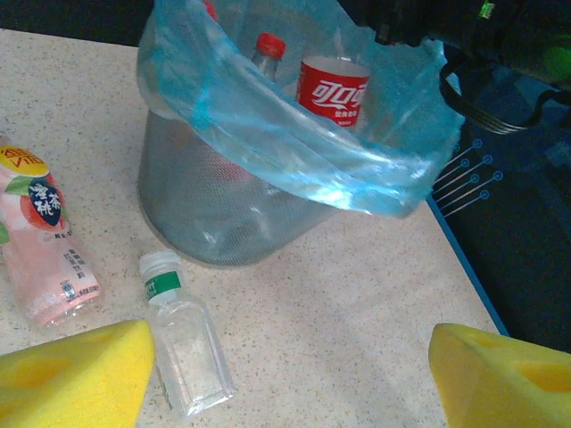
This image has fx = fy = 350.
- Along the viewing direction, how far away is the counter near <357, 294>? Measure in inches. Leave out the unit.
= 20
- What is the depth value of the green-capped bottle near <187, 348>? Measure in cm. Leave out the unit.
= 32
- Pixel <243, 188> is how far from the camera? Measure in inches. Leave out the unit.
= 11
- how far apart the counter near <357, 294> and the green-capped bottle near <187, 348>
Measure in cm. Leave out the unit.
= 28
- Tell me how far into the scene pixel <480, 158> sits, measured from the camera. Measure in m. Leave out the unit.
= 0.67
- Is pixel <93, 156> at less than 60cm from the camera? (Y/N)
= Y
